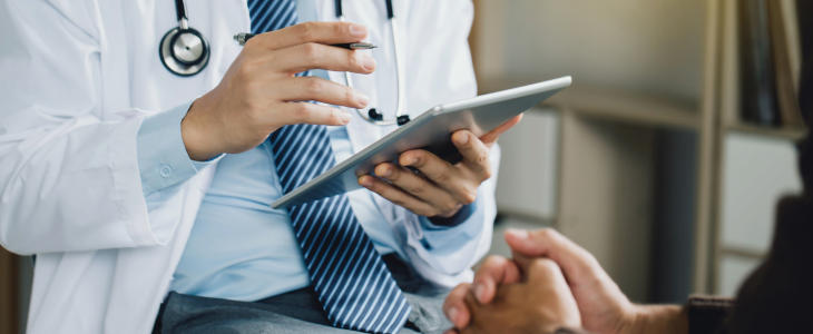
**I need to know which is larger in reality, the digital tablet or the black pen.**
the digital tablet

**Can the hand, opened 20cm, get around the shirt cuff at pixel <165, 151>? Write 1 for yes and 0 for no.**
1

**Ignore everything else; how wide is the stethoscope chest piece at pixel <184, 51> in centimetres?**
4.4cm

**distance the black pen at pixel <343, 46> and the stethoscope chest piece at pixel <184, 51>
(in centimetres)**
18.8cm

